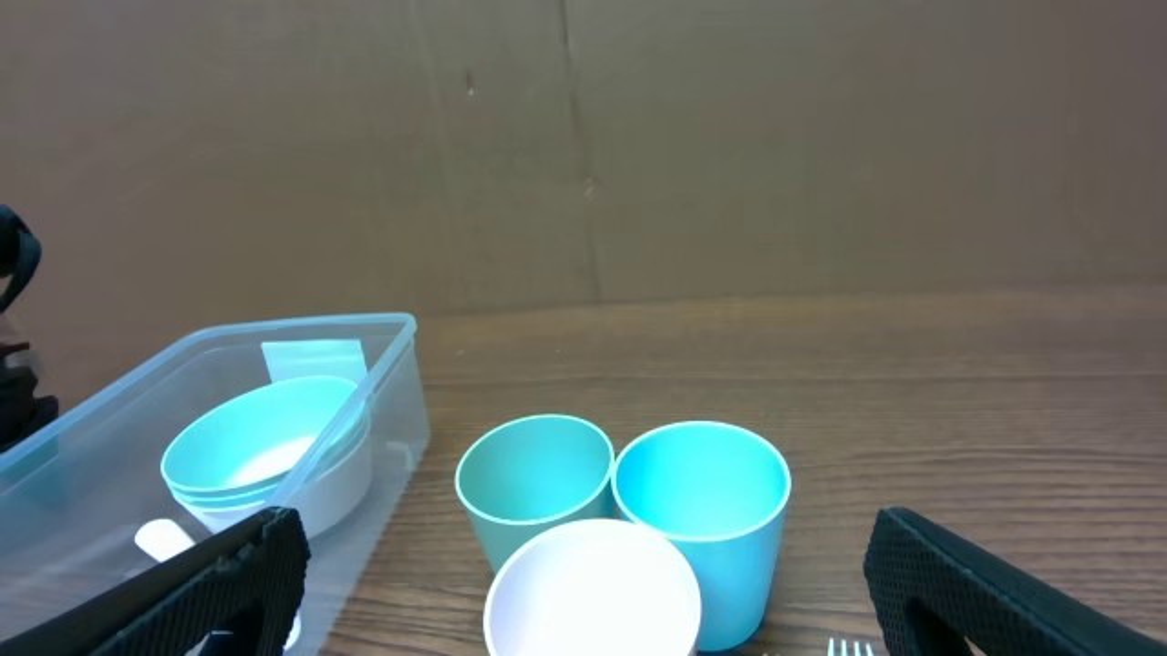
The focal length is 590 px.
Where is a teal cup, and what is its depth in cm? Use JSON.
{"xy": [702, 474], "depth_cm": 29.5}
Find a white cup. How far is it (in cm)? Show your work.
Position in the image: (593, 589)
Edges: (491, 587), (697, 587)
Span in pixels = 697 - 491 = 206 px
Physical span ≈ 7.4 cm
Distance from the camera = focal length * physical span / span in pixels = 590 * 7.4 / 206 = 21.2 cm
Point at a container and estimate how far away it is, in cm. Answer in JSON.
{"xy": [82, 485], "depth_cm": 34.7}
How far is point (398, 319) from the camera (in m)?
0.415
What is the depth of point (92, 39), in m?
0.590
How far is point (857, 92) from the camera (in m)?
0.505
